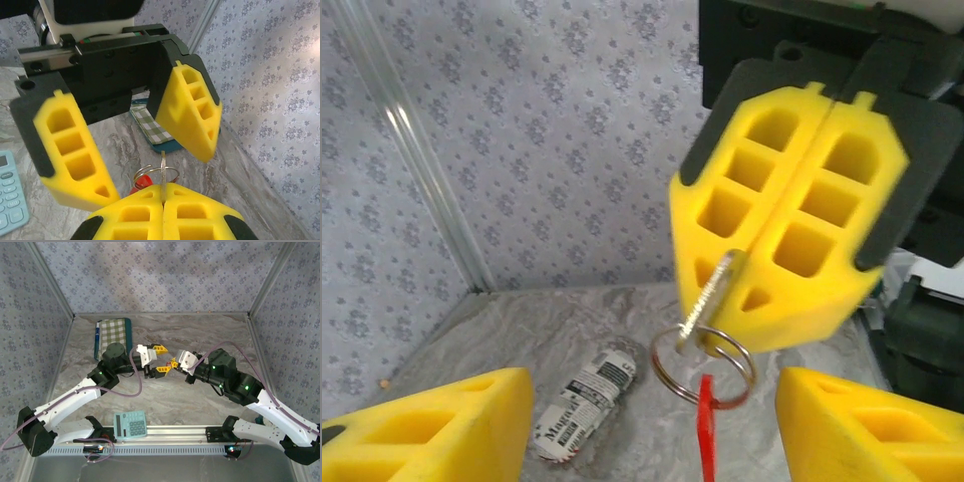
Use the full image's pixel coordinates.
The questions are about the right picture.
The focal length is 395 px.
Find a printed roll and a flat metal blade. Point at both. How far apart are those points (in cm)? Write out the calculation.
Printed roll: pixel (585, 397), depth ≈ 47.9 cm
Flat metal blade: pixel (708, 296), depth ≈ 7.7 cm
Gap in the image plane ≈ 20.1 cm
Depth gap = 47.9 - 7.7 = 40.2 cm
Straight-line distance = √(gap in the image plane² + depth gap²) = √(20.1² + 40.2²) = 44.9 cm
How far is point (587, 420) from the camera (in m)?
0.459
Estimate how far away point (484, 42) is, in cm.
63.8
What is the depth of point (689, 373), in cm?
52.9
